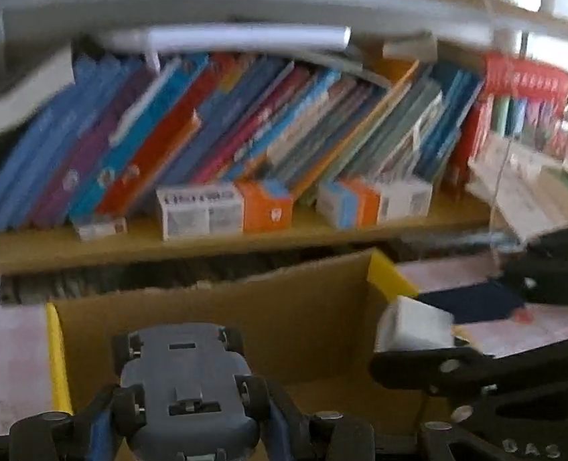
Tell me the distance between the camera and the spot at (305, 195). Round it. Spell it out. Sixty-one centimetres.
I'd like to know the distance between the spot at (80, 200) and the spot at (504, 378). Round it. Spell it out. Forty-eight centimetres.
In this picture, how far from the camera is the spot at (441, 339)? Round it. Spell it out. Twenty centimetres.
From this vantage point, how far off is the spot at (504, 378)? Round it. Spell it out. Fifteen centimetres.
Judging from the image, how far is the spot at (441, 339) from the spot at (305, 195)? Round it. Spell it out. Forty-two centimetres.
What's the 3D distance the spot at (175, 105) to the spot at (303, 0)? Round it. Spell it out. Twenty-five centimetres.
